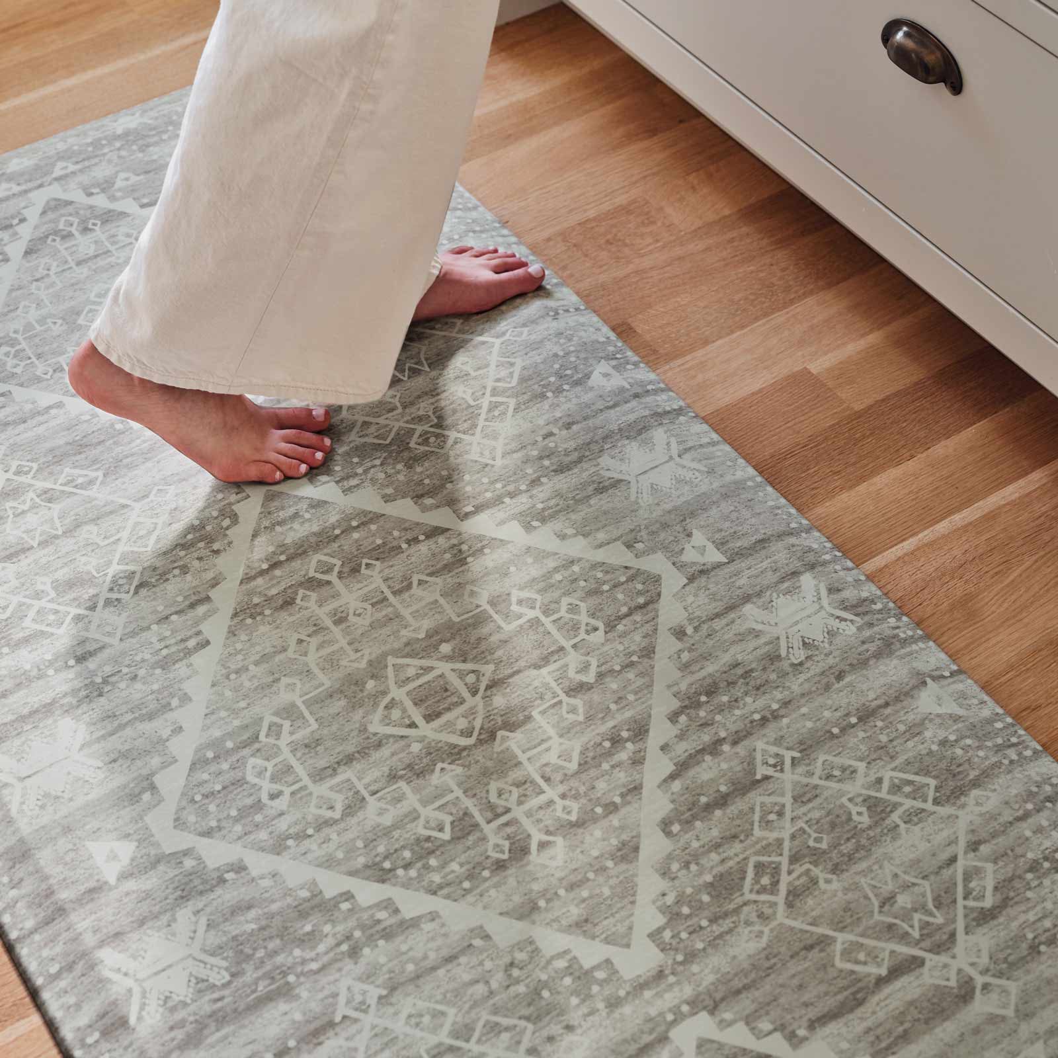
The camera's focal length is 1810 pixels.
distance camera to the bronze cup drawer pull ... 1.5 m.
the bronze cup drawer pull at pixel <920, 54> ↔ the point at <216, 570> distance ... 0.7 m.
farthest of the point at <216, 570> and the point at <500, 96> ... The point at <500, 96>.
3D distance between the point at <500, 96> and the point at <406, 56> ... 0.7 m.
